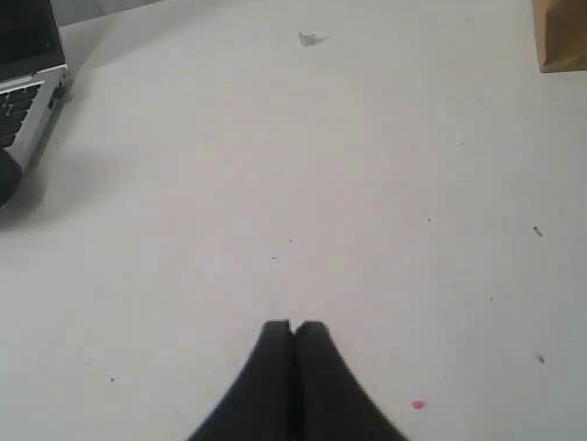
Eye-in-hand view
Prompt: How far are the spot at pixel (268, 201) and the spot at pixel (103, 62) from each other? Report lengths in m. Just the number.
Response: 0.349

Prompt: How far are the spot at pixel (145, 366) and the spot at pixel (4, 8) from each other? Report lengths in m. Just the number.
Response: 0.469

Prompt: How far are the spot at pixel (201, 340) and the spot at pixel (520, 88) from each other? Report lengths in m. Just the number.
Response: 0.273

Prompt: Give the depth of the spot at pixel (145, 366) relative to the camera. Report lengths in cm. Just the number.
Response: 29.2

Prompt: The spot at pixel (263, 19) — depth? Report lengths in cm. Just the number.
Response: 60.0

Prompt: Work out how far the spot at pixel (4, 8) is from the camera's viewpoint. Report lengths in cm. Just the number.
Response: 58.5

